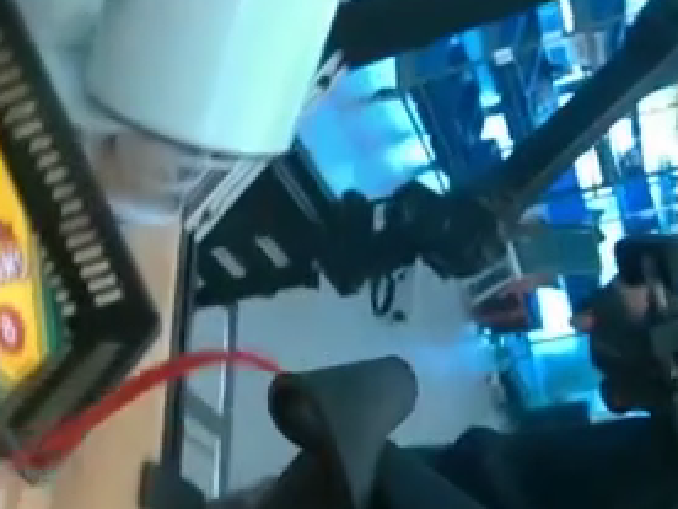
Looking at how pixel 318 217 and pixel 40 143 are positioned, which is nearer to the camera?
pixel 40 143

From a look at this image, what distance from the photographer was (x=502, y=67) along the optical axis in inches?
199.36

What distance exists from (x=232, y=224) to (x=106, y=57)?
12.41 inches

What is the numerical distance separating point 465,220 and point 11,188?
1.541 feet

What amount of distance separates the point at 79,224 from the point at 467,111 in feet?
15.97

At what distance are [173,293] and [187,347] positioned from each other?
33 millimetres

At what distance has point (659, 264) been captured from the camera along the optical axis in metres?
0.56

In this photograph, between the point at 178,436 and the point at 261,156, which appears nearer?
the point at 261,156

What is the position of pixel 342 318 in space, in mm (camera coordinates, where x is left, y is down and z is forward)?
(-8, 267, 3294)

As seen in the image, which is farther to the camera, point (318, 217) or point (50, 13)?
point (318, 217)

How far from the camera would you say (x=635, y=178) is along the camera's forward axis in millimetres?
4784

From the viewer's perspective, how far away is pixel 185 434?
17.22 inches

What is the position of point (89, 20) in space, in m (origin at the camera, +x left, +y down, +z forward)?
(0.113, -0.104, 0.361)

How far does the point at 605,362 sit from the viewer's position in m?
0.59

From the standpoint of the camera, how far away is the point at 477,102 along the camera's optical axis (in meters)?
5.03

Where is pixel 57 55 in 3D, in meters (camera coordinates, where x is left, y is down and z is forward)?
(0.134, -0.094, 0.377)

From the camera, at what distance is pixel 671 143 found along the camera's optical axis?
4748 mm

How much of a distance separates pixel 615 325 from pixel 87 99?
1.272 ft

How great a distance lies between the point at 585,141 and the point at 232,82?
0.44m

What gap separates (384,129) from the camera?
425.9cm

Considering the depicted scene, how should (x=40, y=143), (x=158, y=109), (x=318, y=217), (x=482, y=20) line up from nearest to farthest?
(x=40, y=143), (x=158, y=109), (x=482, y=20), (x=318, y=217)

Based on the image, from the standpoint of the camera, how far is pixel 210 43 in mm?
344

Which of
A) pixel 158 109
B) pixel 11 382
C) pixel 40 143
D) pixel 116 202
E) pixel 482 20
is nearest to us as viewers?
pixel 11 382
